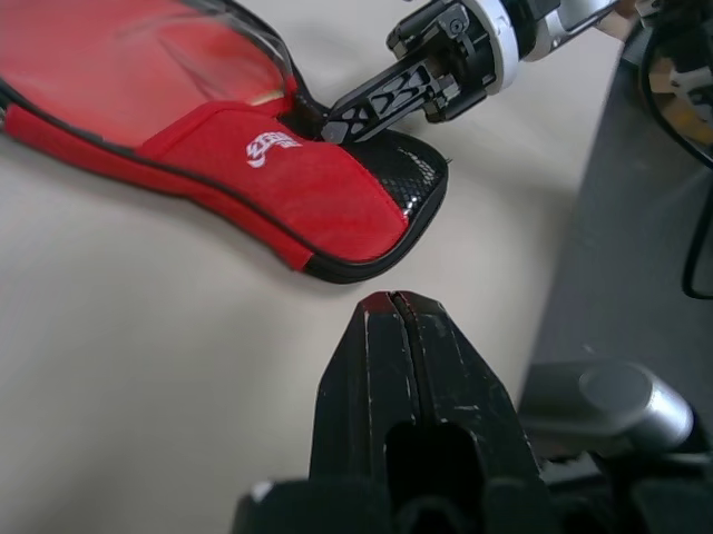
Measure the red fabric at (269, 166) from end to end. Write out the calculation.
Actual span: about 12.5 cm
Opposite edges: (181, 120), (400, 235)
Span in the image = sqrt((400 - 181)^2 + (235 - 120)^2) = 247 px
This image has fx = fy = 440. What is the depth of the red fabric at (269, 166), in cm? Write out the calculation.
Depth = focal length * actual span / span in the image = 440 * 12.5 / 247 = 22.3 cm
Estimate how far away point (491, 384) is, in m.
0.065
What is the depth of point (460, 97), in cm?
24.5
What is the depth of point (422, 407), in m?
0.061
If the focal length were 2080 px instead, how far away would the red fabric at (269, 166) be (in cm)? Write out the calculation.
Depth = focal length * actual span / span in the image = 2080 * 12.5 / 247 = 105.3 cm
